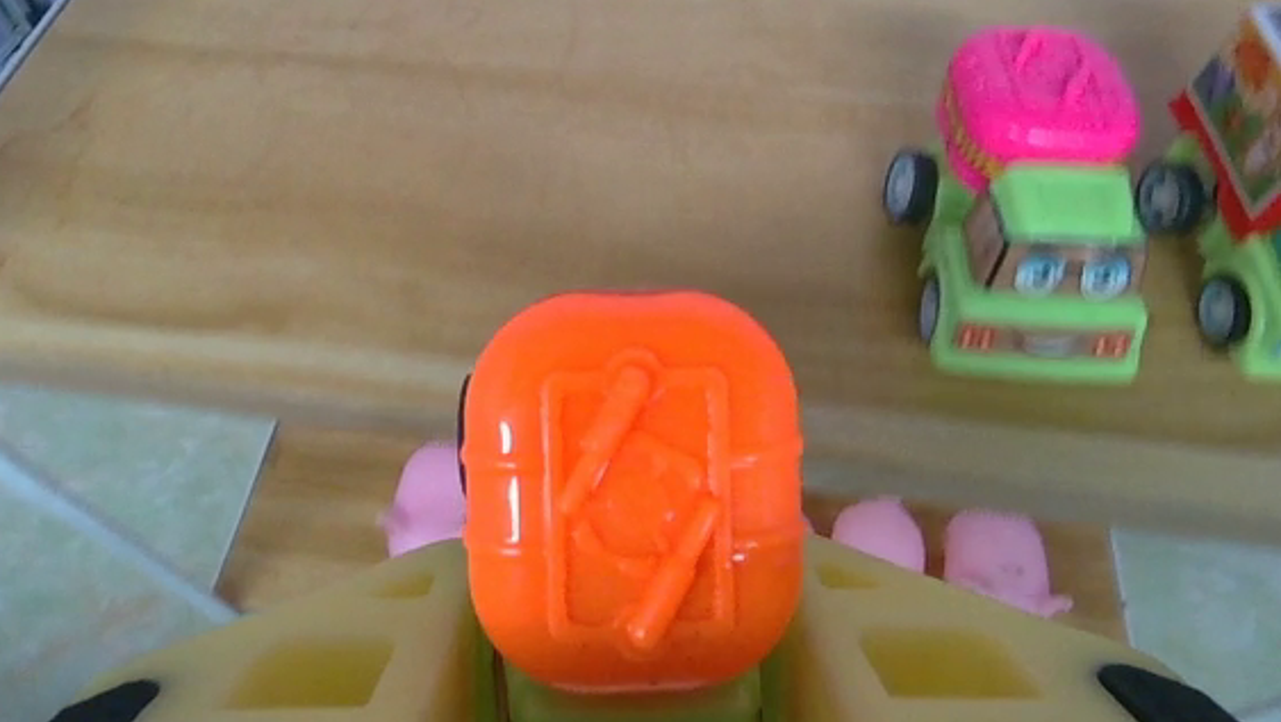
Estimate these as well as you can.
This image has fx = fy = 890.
Does the orange-topped car at (631, 447) measure less than 0.5 inches from side to side? Yes or no?
No

distance from camera to the orange-topped car at (631, 447)?
The camera is 2.5 inches from the orange-topped car at (631, 447).

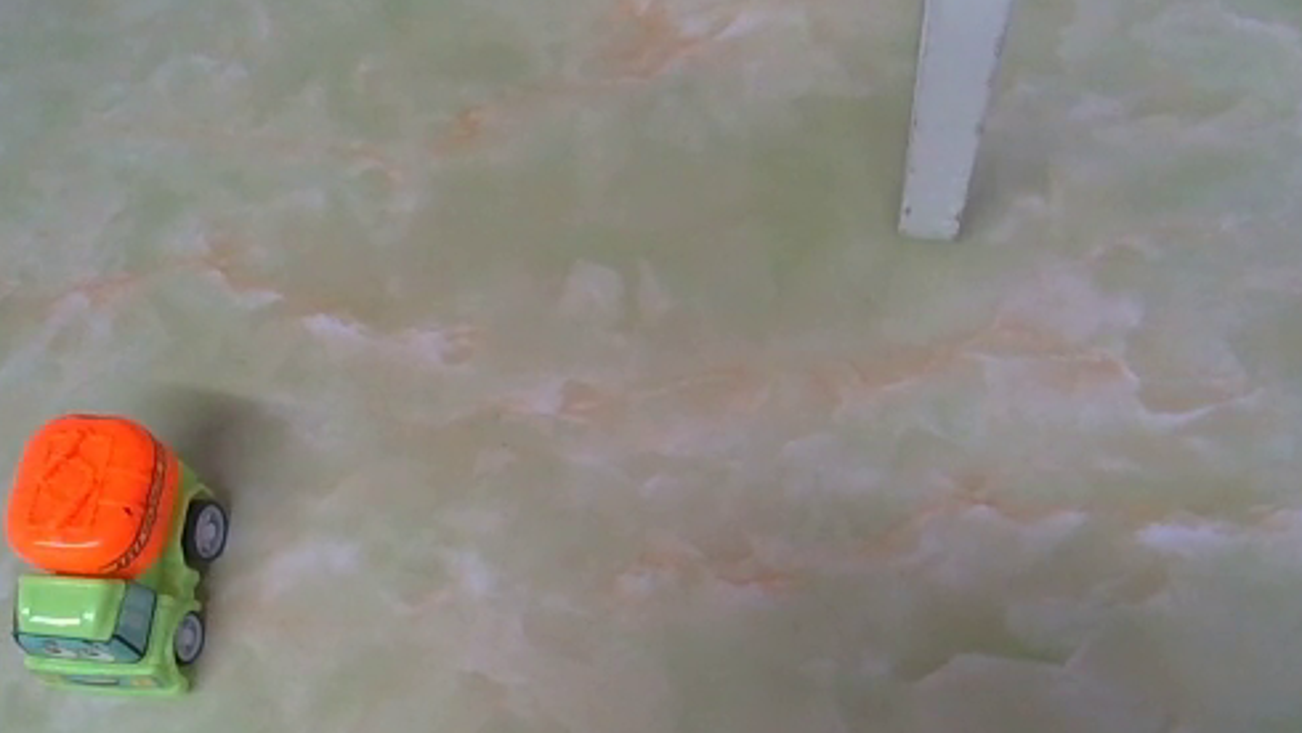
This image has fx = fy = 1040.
distance from camera to the orange-topped car?
The camera is 7.2 inches from the orange-topped car.

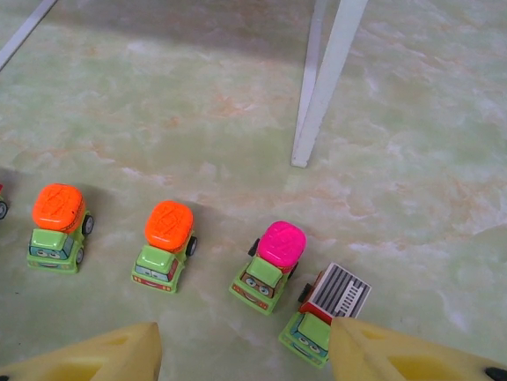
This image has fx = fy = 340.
distance from camera to the white shelf leg at (351, 9)?
The camera is 6.2 inches from the white shelf leg at (351, 9).

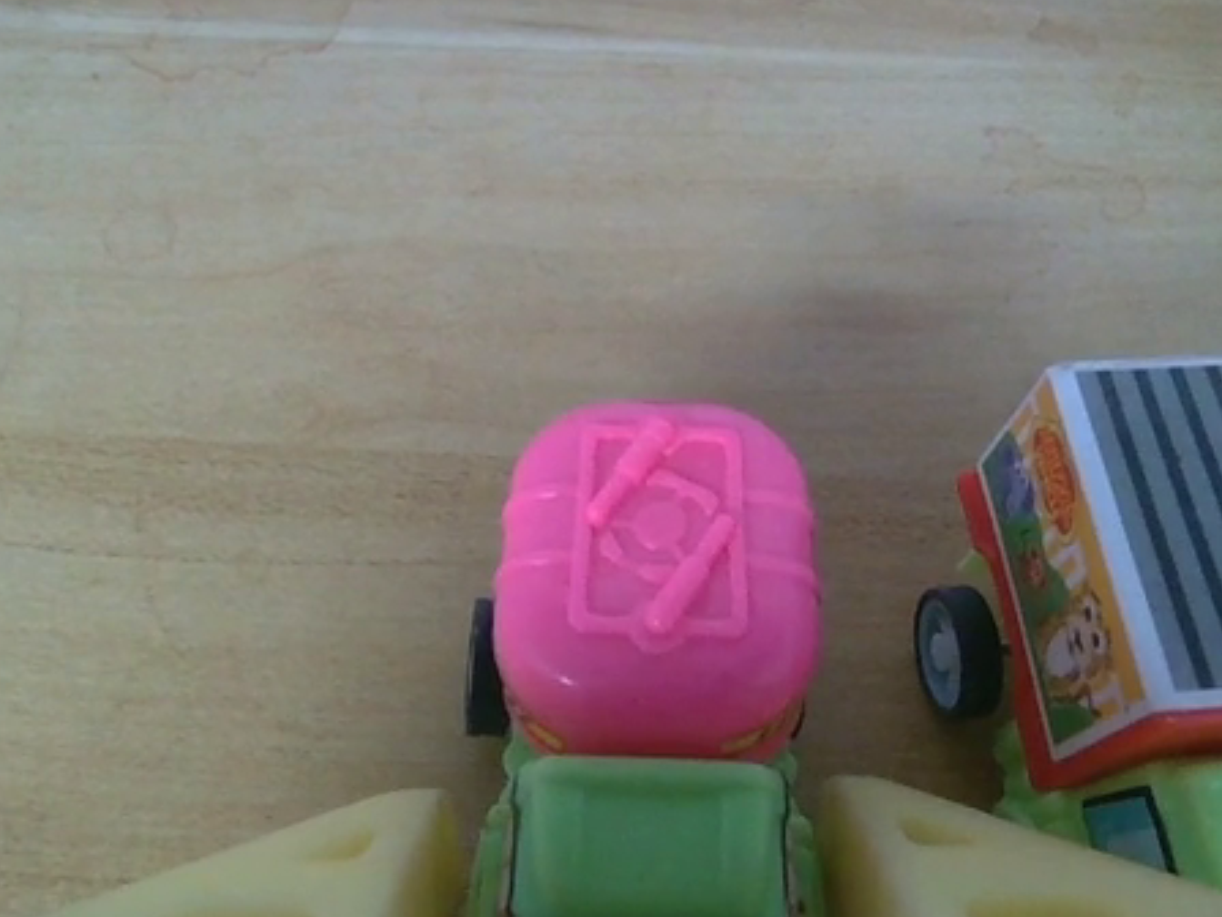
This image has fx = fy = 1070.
distance from camera to the pink-topped car?
The camera is 3.0 inches from the pink-topped car.

